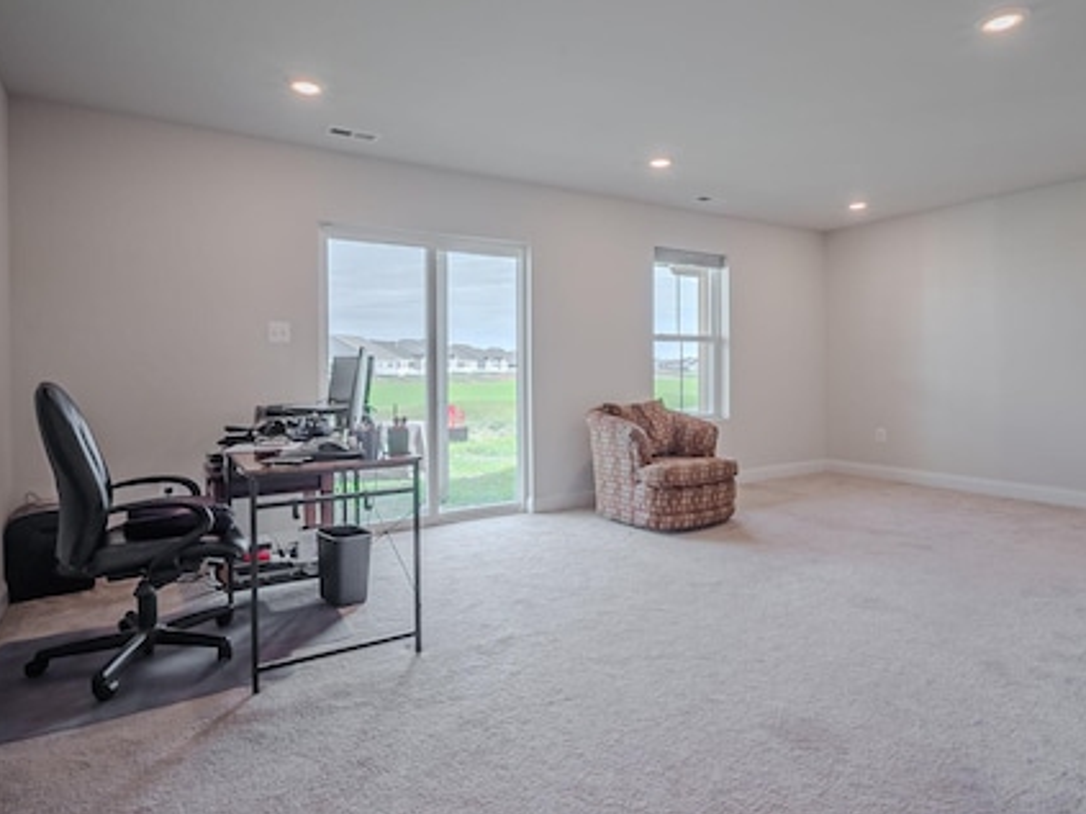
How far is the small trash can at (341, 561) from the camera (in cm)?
327.0
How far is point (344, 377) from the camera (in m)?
3.60
